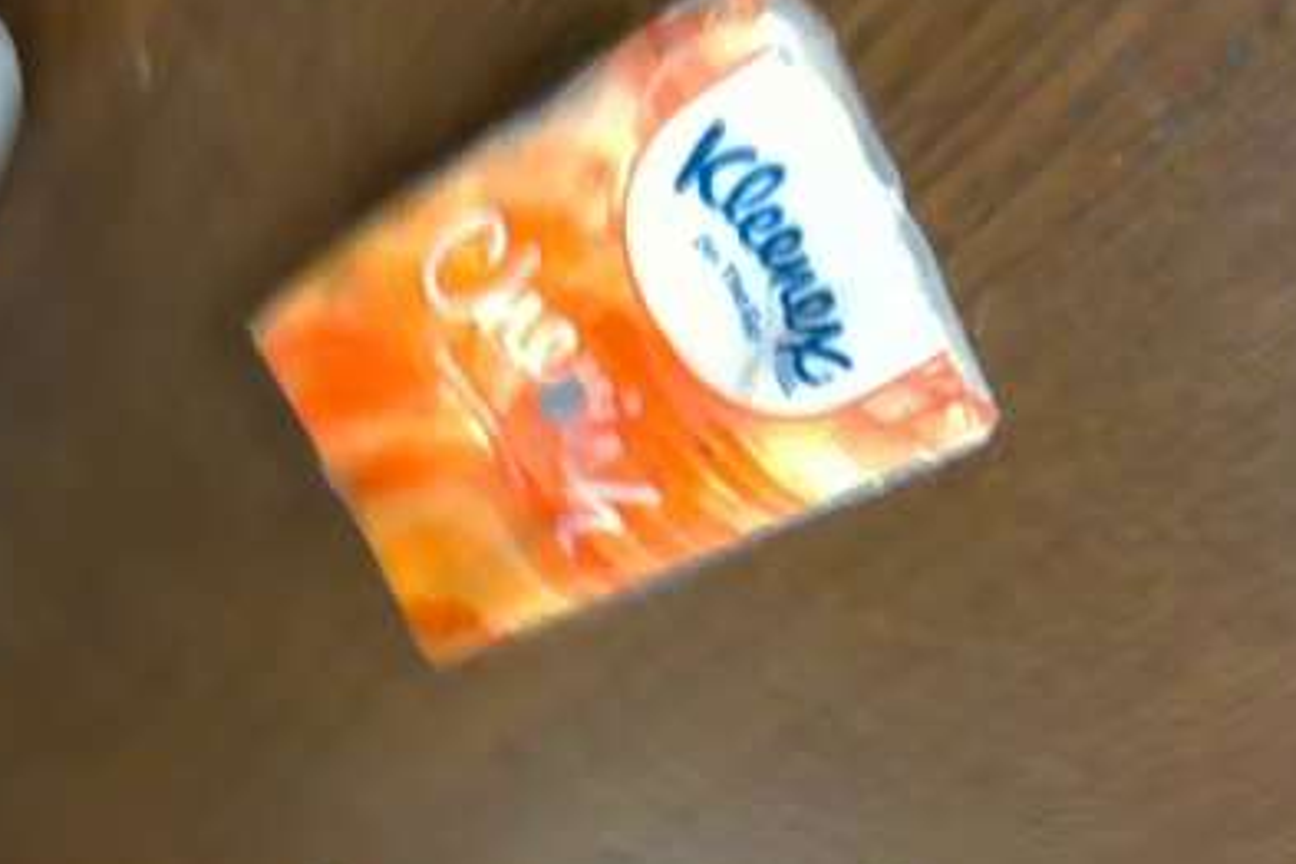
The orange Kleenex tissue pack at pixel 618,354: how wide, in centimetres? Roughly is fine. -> 5 centimetres
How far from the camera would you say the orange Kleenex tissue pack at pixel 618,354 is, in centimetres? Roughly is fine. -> 12 centimetres
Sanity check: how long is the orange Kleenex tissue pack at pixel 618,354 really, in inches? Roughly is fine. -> 3 inches
